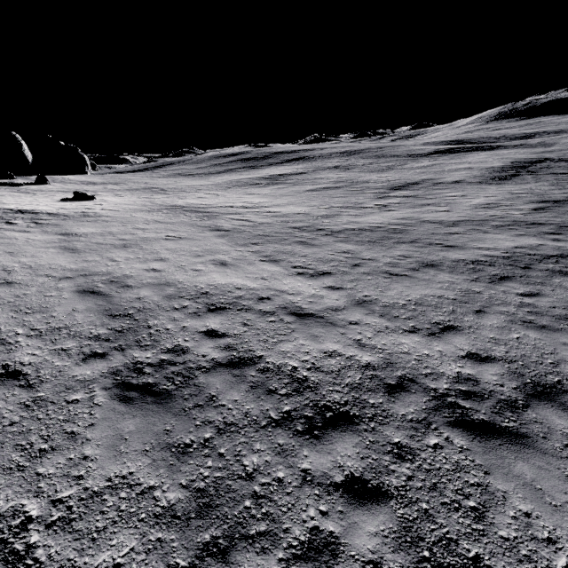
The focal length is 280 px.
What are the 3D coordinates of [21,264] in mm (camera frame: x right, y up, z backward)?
(-8239, 599, -8922)

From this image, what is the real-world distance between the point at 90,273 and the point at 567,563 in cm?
1129

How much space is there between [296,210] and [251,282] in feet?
39.3

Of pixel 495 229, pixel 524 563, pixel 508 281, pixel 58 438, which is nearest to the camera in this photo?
pixel 524 563

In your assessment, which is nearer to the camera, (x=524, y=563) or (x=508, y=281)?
(x=524, y=563)

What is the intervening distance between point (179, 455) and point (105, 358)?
2792 mm

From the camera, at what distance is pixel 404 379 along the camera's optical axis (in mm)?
5551

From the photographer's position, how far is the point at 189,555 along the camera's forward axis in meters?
3.17

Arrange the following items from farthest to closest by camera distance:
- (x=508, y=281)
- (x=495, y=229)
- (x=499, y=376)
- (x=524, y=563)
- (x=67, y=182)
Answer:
(x=67, y=182), (x=495, y=229), (x=508, y=281), (x=499, y=376), (x=524, y=563)

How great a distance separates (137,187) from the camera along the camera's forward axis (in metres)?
40.1

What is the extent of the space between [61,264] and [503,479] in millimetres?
12026

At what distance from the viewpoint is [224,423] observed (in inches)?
180

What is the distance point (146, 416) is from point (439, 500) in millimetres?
4414

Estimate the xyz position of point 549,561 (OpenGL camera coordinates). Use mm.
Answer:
(2998, -3128, -3203)

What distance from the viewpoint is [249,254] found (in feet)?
37.8

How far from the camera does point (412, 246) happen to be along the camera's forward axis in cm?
1230

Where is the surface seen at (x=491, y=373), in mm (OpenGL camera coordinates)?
(4224, -1818, -5789)

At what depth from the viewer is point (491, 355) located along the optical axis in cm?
623

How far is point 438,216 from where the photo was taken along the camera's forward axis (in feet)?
54.2

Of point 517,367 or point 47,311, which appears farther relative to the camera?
point 47,311

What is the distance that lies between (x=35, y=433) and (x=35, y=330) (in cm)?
289

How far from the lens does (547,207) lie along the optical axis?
652 inches

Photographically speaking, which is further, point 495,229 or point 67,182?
point 67,182
